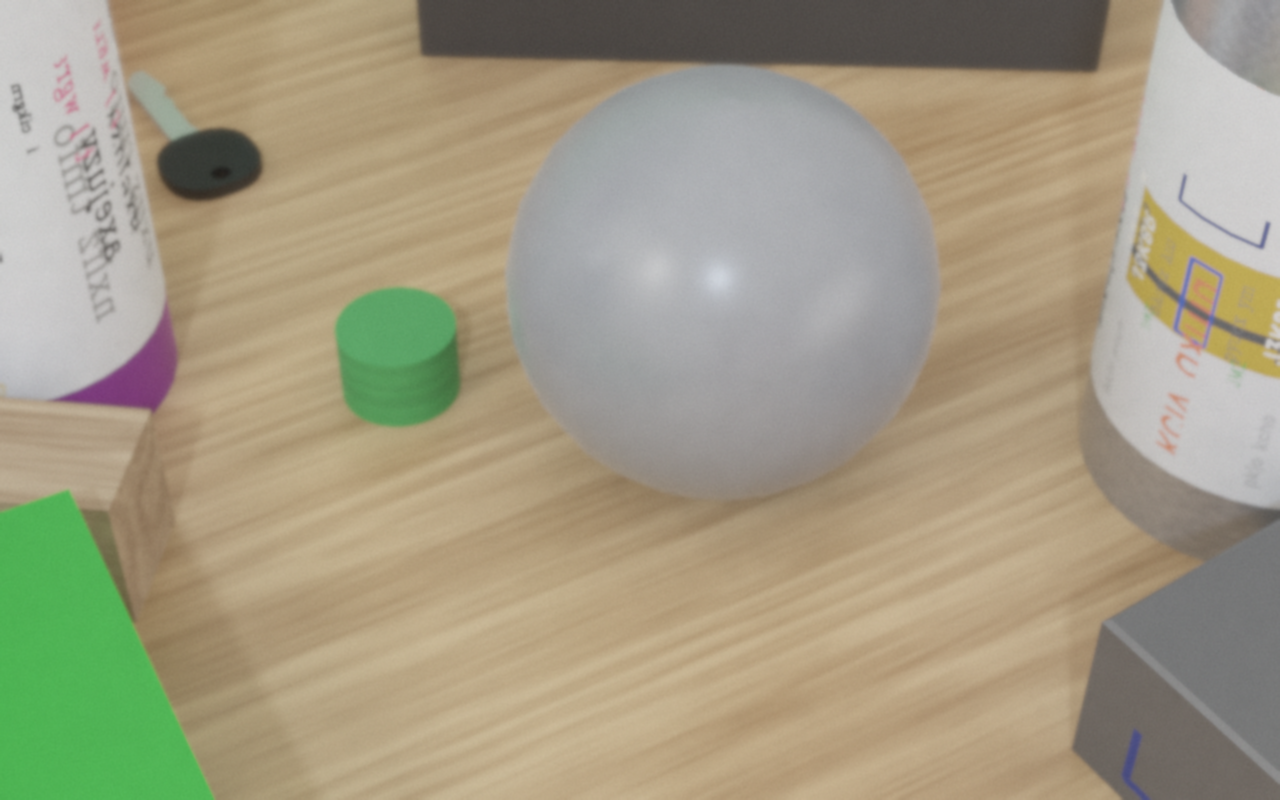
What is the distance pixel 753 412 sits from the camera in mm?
295

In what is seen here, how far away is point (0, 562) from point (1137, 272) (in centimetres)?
17.0

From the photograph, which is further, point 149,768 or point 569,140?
point 569,140

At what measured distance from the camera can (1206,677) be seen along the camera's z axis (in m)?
0.271

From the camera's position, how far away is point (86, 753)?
0.842 feet

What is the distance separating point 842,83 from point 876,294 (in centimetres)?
13.6

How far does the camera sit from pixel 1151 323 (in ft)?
1.012

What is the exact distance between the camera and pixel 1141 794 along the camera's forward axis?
287 millimetres

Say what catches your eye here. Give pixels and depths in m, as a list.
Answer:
- ball (722,282): 0.289 m
- cap (398,356): 0.340 m

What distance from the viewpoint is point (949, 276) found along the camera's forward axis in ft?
1.239

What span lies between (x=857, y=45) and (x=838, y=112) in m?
0.121

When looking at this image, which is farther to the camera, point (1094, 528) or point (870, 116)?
point (870, 116)

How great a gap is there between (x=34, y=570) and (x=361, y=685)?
2.09 inches

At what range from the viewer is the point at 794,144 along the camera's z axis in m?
0.296

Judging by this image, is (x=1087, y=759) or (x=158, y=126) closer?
(x=1087, y=759)

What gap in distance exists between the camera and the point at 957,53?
0.423 meters

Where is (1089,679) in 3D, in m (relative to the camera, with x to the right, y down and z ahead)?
(0.063, 0.039, 0.287)

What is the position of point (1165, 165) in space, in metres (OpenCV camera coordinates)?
(0.075, -0.034, 0.294)
